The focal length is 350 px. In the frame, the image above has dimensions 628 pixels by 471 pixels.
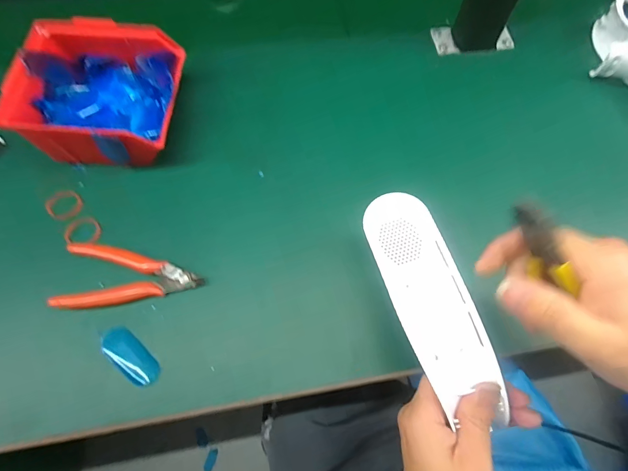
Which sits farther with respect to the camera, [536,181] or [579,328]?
[536,181]

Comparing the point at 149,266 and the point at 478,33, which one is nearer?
the point at 149,266

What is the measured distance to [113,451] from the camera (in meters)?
1.01

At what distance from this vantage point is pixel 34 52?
34.9 cm

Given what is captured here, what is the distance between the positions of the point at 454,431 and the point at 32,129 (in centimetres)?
41.5

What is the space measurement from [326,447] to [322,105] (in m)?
0.43

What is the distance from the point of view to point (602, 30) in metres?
0.42

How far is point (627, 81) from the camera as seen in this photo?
0.40 metres

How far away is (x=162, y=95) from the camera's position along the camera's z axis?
0.37 m

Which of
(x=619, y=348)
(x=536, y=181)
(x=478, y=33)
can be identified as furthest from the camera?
(x=536, y=181)

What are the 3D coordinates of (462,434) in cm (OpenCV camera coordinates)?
(10.2, 13.6, 23.2)

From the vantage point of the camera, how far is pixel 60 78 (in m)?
0.37

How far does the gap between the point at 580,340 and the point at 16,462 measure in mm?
1037

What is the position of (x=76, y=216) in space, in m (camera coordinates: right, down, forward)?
(-0.223, -0.018, 0.349)

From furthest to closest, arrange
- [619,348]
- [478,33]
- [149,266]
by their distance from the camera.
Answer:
1. [478,33]
2. [149,266]
3. [619,348]

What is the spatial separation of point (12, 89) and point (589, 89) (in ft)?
2.00

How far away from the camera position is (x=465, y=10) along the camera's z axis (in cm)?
39.4

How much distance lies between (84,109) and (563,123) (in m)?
0.55

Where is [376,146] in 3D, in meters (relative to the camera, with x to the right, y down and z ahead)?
(0.086, -0.121, 0.468)

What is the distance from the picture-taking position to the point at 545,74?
0.42 metres

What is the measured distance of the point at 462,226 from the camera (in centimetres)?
49.0

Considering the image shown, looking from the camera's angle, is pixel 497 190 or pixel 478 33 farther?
pixel 497 190
